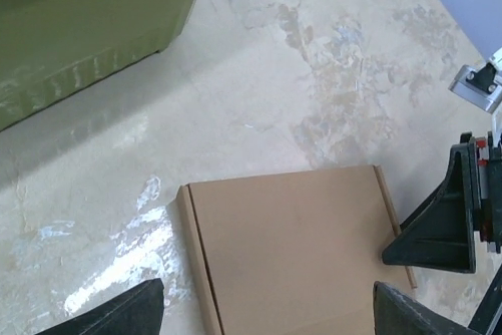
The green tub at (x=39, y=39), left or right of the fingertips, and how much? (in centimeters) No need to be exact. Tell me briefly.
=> My estimate is 13 centimetres to the left.
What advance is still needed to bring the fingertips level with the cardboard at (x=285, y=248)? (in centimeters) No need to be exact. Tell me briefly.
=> The cardboard at (x=285, y=248): 12 centimetres.
